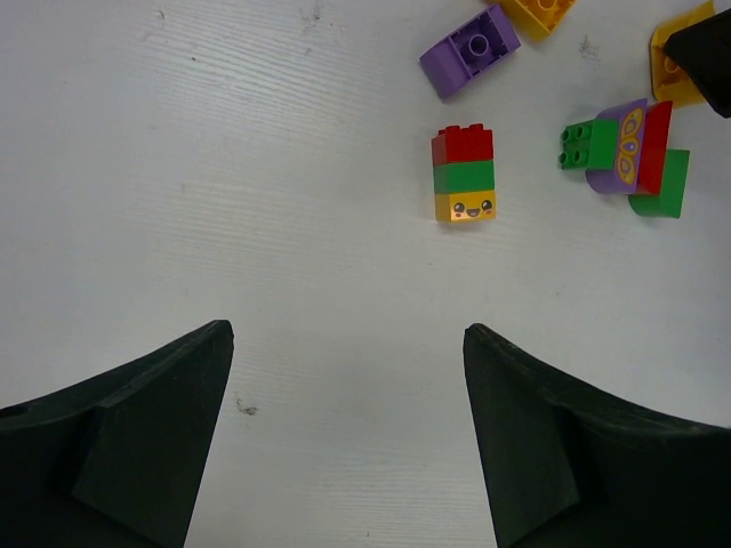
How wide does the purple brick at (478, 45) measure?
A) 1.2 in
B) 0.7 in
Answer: A
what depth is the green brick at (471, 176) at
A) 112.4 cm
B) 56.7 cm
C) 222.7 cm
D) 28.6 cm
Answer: D
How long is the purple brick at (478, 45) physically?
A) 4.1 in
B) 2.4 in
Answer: B
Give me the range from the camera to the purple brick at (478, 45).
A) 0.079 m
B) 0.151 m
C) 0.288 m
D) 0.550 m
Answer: C
